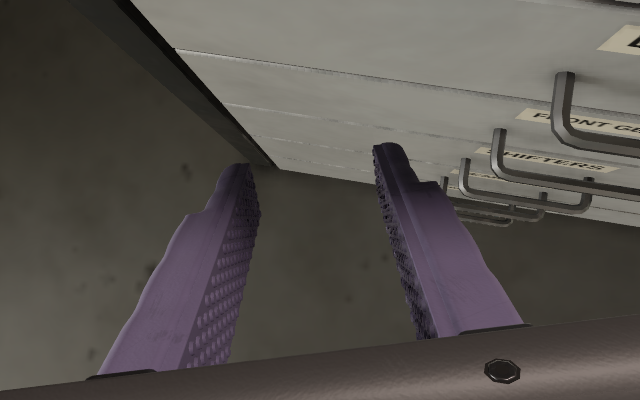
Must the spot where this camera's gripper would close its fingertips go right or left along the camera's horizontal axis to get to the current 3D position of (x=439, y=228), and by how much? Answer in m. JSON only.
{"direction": "right", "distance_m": 0.033}

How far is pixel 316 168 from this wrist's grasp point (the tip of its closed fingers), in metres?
0.539

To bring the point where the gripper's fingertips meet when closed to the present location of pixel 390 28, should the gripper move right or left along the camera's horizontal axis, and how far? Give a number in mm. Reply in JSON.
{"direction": "right", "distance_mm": 37}

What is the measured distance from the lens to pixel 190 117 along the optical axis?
0.946 m

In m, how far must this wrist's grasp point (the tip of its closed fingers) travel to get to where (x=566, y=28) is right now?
0.129

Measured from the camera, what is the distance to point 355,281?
895mm

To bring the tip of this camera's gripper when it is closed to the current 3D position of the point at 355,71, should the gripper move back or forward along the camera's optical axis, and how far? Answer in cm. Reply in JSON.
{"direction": "forward", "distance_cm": 11.2}

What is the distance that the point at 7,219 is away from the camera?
3.115 feet

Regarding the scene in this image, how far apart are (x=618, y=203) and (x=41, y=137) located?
3.140 ft

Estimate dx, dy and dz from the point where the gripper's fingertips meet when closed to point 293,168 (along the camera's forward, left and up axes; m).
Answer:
(0.577, 0.039, 0.041)

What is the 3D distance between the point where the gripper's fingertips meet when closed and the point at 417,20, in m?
0.095

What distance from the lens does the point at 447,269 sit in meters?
0.113

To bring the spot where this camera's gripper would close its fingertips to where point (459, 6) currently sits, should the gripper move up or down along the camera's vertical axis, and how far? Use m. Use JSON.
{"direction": "up", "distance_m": 0.075}

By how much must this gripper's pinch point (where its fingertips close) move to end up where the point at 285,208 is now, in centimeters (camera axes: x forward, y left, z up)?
(70.8, 6.0, -2.3)

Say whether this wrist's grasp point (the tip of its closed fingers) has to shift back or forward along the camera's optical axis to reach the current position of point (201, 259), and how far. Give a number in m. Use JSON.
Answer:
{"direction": "back", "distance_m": 0.074}

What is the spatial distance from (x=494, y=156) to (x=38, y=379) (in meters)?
0.900

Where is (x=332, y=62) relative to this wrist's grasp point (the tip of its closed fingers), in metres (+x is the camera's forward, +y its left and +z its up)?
(0.103, -0.010, 0.076)

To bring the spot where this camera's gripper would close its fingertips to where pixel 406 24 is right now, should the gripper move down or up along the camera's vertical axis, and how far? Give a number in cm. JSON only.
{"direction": "up", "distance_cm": 7.6}

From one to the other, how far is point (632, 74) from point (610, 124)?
0.086 meters

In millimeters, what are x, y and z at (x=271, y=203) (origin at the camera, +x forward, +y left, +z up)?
(919, 87, -6)
